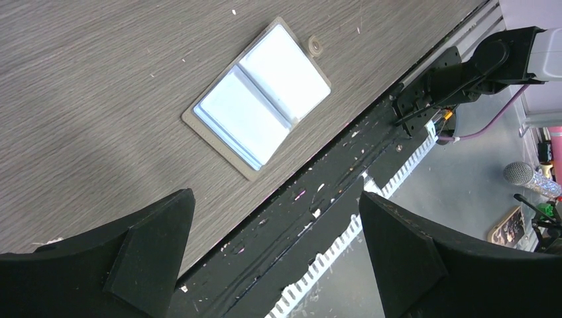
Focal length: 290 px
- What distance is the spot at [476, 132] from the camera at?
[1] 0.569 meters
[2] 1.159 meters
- 1
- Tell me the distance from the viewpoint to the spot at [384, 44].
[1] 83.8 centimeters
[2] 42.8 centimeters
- 2
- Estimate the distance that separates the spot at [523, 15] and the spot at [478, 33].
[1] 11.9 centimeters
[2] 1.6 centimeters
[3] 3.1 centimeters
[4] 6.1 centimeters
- 1
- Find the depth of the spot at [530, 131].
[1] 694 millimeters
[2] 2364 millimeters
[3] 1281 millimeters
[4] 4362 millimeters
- 1
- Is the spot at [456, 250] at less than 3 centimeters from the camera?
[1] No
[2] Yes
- 1
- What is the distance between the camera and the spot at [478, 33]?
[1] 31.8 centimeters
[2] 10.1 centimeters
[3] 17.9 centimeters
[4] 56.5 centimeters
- 4
